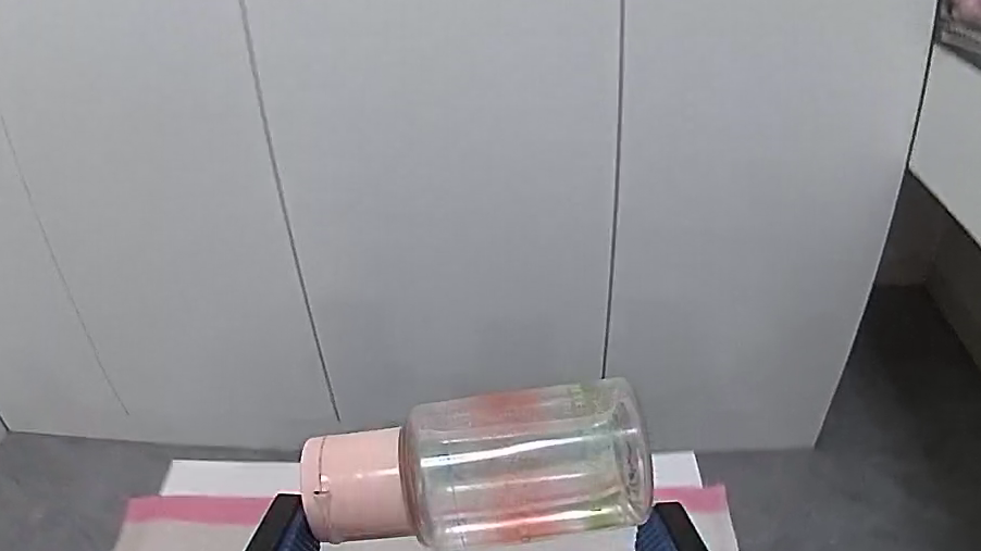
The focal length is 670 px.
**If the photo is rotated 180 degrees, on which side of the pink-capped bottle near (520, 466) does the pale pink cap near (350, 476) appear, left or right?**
right

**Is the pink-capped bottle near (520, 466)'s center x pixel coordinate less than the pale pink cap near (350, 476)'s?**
no

